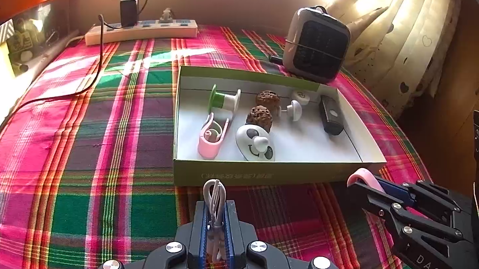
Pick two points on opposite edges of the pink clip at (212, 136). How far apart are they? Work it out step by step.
Physical size ≈ 2.2 cm
Endpoints: (200, 132), (222, 140)
Apparent size = sqrt((222 - 200)^2 + (140 - 132)^2) = 23 px
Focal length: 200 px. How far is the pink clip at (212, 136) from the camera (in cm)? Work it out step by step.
Distance = focal length * physical size / apparent size = 200 * 2.2 / 23 = 19.1 cm
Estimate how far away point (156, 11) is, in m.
0.461
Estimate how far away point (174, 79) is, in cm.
27.0
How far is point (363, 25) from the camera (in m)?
0.390
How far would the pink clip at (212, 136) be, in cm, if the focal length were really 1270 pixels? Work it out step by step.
Distance = focal length * physical size / apparent size = 1270 * 2.2 / 23 = 121.5 cm
